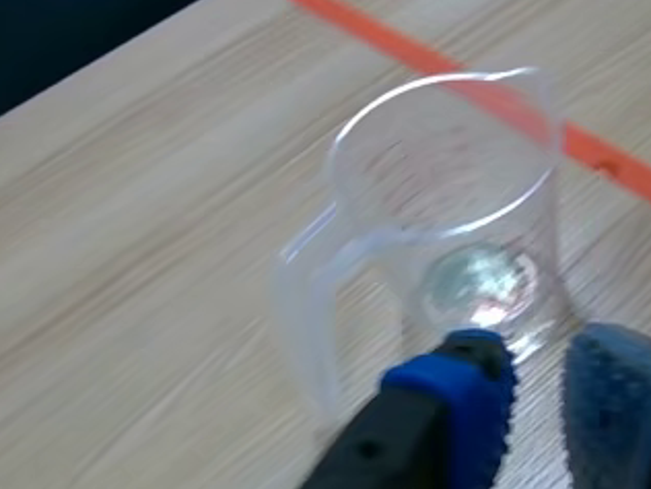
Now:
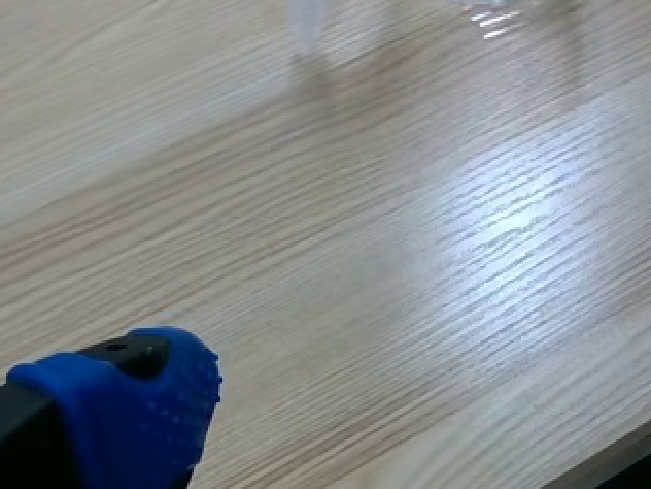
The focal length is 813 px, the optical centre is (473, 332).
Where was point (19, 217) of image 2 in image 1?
out of view
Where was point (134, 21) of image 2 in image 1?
[147, 423]
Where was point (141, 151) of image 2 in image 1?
out of view
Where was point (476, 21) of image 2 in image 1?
hidden
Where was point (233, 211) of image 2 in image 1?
out of view
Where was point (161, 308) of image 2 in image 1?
out of view
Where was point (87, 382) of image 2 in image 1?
on the gripper
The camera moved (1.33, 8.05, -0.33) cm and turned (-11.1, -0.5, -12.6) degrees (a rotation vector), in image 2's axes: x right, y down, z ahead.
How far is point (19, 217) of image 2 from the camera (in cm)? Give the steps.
In image 1: out of view, so can't triangulate
Estimated depth ≈ 32.2 cm
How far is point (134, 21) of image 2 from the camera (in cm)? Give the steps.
In image 1: (147, 423)
Lens distortion: small
Without the rotation = (147, 423) rotated by (11.1, 0.5, 12.6) degrees = (159, 193)
Disparity in y = 193 - 21 = 172 px
Pixels from centre = 193 - 332 = -139 px
Depth = (focal length × move down - pixels from centre × move ahead) / disparity = (813 × 8.05 - (-139) × (-0.33)) / 172 = (6544.65 - 45.87) / 172 = 6498.78 / 172 = 37.8 cm
